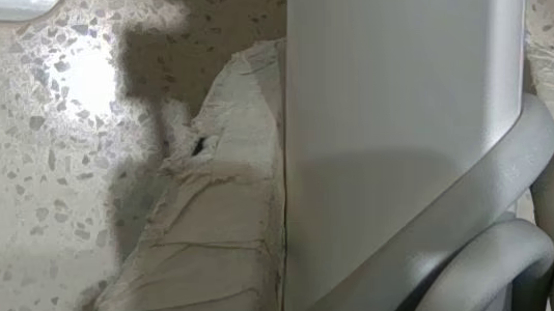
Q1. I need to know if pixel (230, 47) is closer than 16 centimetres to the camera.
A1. No.

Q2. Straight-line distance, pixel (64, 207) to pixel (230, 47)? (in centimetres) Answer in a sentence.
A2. Pixel (64, 207) and pixel (230, 47) are 7.5 centimetres apart.

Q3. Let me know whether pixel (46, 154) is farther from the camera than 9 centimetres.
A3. Yes.

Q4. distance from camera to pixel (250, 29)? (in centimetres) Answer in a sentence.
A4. In camera coordinates, pixel (250, 29) has a depth of 22.9 centimetres.

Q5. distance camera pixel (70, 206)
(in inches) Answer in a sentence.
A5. From where the picture was taken, pixel (70, 206) is about 8.8 inches away.

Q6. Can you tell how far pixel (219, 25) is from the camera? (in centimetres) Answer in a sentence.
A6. The depth of pixel (219, 25) is 22.7 centimetres.

